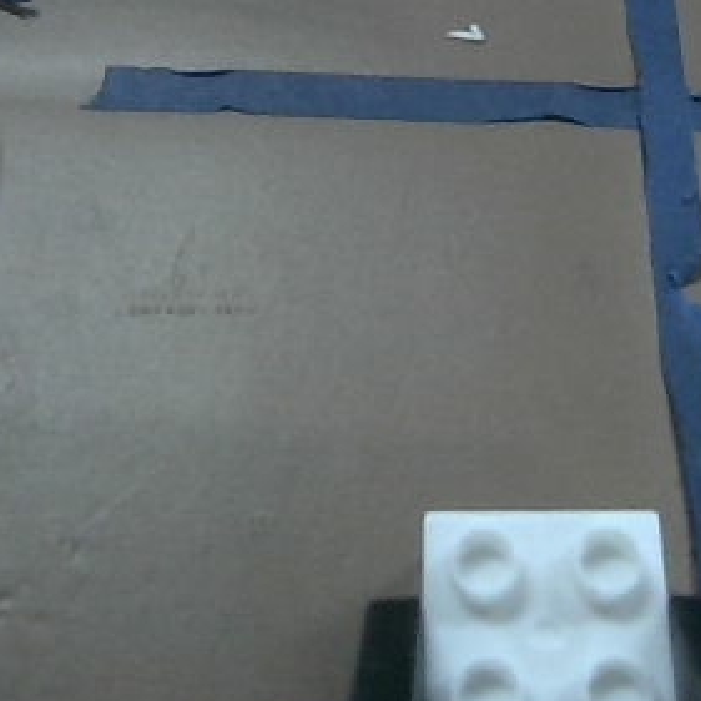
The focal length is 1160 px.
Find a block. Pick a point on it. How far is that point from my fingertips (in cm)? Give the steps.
Where the fingertips would meet: at (544, 672), depth ≈ 16.0 cm
Block: at (545, 634), depth ≈ 14.6 cm
Forward = object depth − fingertip depth = 14.6 − 16.0 = -1.4 cm
Right of the fingertips ≈ -0.1 cm
Down from the fingertips ≈ -1.0 cm
Total distance = √(forward² + right² + down²) = √((-1.4)² + (-0.1)² + (-1.0)²) = 1.7 cm
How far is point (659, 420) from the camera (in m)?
0.186
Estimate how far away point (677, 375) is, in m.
0.190
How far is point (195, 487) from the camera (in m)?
0.176
